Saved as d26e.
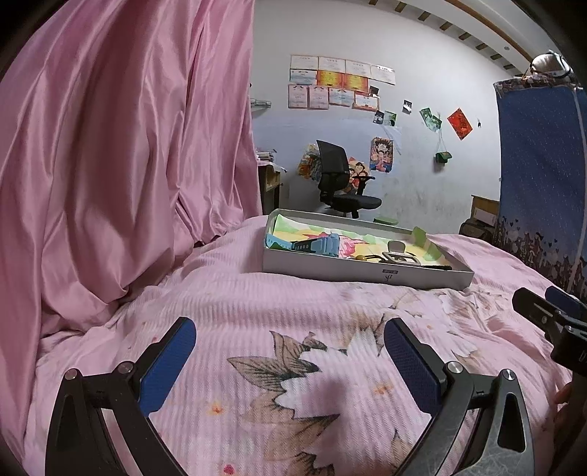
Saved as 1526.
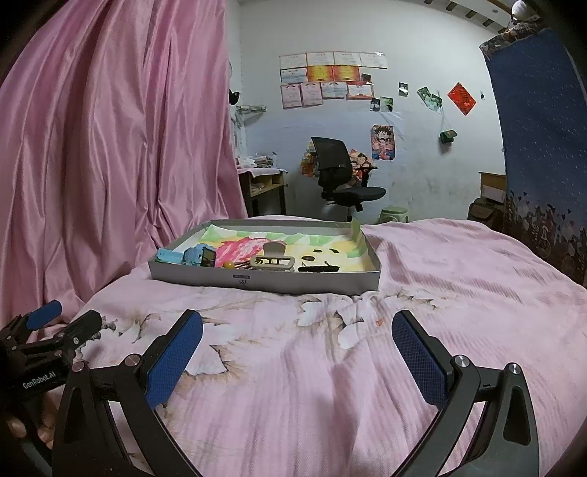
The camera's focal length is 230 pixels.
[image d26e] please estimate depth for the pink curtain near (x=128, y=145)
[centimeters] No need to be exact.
About 30 cm.
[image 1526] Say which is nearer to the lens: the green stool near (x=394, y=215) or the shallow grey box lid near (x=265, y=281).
That would be the shallow grey box lid.
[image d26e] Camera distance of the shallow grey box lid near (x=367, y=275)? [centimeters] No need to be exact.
27 cm, roughly.
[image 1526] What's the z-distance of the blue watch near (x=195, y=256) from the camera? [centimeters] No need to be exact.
The depth is 30 cm.
